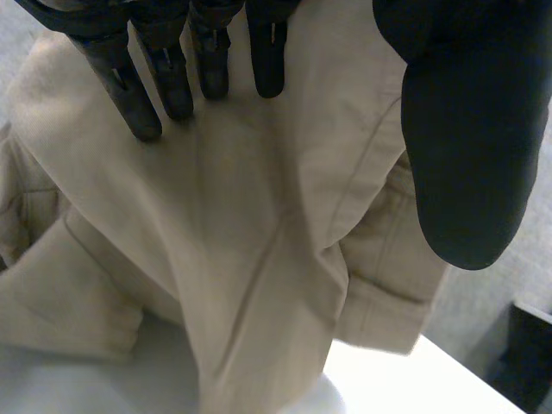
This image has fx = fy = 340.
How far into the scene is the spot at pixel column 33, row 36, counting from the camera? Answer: About 20.9 in
